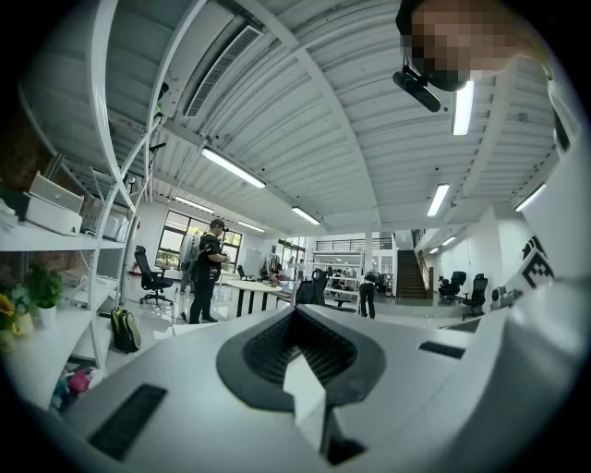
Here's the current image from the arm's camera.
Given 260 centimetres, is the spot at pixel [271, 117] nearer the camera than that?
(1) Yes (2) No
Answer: (1)
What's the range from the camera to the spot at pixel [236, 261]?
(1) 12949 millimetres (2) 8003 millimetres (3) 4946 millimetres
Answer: (3)
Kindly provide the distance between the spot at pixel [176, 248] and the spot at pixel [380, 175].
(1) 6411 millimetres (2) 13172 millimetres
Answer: (1)
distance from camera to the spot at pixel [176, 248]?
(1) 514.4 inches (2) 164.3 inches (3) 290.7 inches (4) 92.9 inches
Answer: (2)
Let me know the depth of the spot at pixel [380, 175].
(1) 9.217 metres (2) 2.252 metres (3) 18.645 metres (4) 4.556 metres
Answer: (2)
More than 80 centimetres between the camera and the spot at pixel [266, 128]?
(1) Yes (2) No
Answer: (1)
